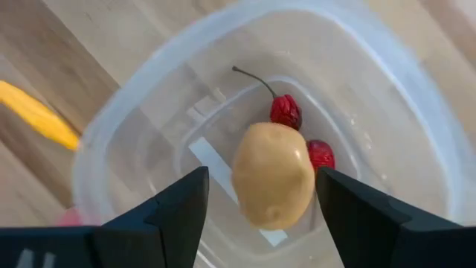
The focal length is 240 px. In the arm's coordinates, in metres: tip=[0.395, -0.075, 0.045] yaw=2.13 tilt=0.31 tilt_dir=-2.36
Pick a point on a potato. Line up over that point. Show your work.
Potato: at (273, 175)
Where the gripper would land: (264, 176)
Gap right in the image ~ 0.004 m
Gap up in the image ~ 0.001 m
Image right, in the arm's axes = (cos(yaw), sin(yaw)) = (cos(2.13), sin(2.13)) = (-0.531, 0.848)
Image up, in the arm's axes = (-sin(yaw), cos(yaw)) = (-0.848, -0.531)
Move = gap right * image right + gap up * image up = 0.004 * (-0.531, 0.848) + 0.001 * (-0.848, -0.531) = (-0.003, 0.003) m
Target = tip + move = (0.395, -0.075) + (-0.003, 0.003) = (0.392, -0.072) m
Length of the move = sqrt((-0.003)**2 + 0.003**2) = 0.004 m
Already lined up (within 0.02 m)? 0.004 < 0.02, so yes
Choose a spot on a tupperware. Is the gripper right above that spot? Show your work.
Tupperware: at (134, 112)
Where the gripper would land: (264, 176)
Gap right in the image ~ -0.085 m
Gap up in the image ~ 0.031 m
Image right, in the arm's axes = (cos(yaw), sin(yaw)) = (cos(2.13), sin(2.13)) = (-0.531, 0.848)
Image up, in the arm's axes = (-sin(yaw), cos(yaw)) = (-0.848, -0.531)
Move = gap right * image right + gap up * image up = -0.085 * (-0.531, 0.848) + 0.031 * (-0.848, -0.531) = (0.019, -0.089) m
Target = tip + move = (0.395, -0.075) + (0.019, -0.089) = (0.414, -0.164) m
Length of the move = sqrt(0.019**2 + (-0.089)**2) = 0.091 m
Lined up (within 0.02 m)? 0.091 >= 0.02, so no
